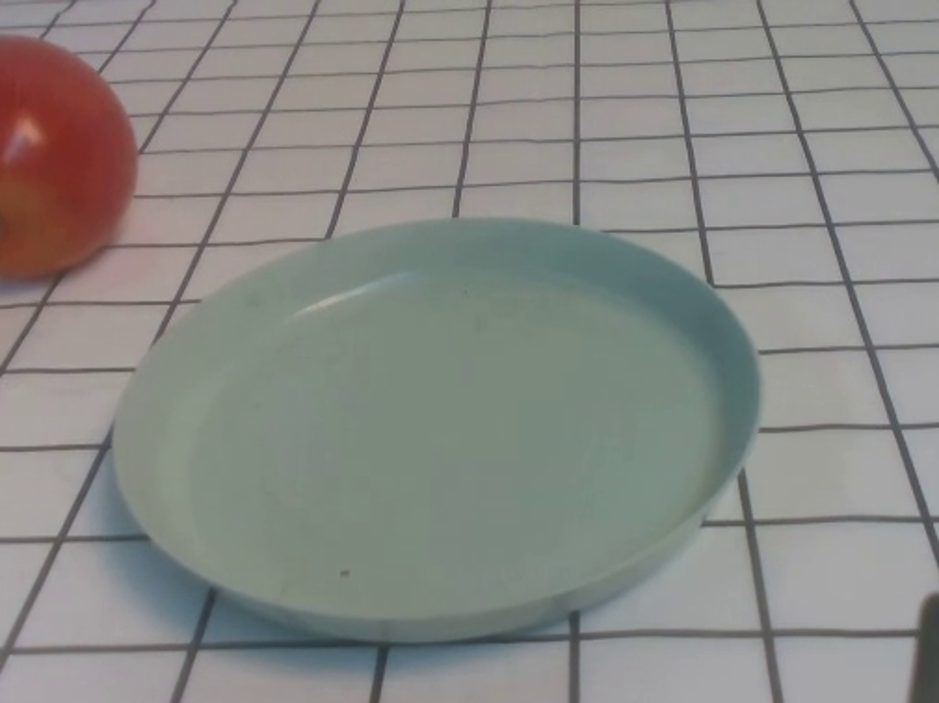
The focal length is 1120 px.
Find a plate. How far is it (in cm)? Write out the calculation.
Location: (443, 428)
Opposite edges: (113, 442), (756, 420)
Size in the image = √((756 - 113)² + (442 - 420)²) = 643 px
Physical size ≈ 18.6 cm
Distance = focal length · physical size / size in the image = 1120 · 18.6 / 643 = 32.4 cm
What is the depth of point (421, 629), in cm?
27.9
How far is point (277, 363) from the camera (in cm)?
37.8
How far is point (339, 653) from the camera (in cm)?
29.0
